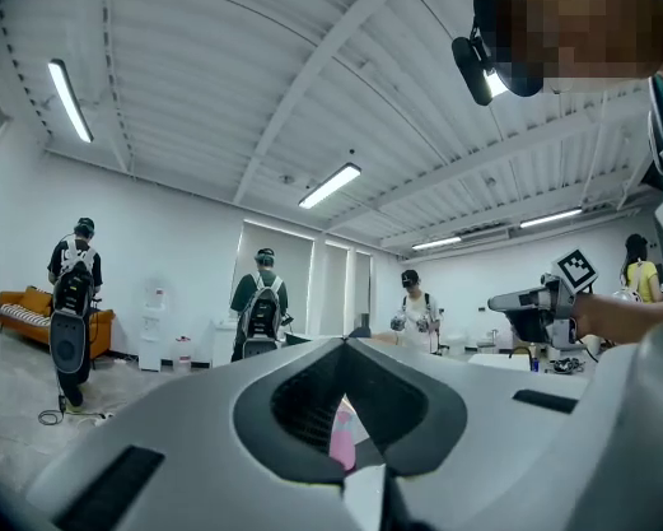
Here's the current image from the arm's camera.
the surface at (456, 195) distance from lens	248 cm
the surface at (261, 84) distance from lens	113 cm
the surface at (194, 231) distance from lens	266 cm
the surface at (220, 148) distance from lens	188 cm
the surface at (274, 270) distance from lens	352 cm
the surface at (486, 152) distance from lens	146 cm
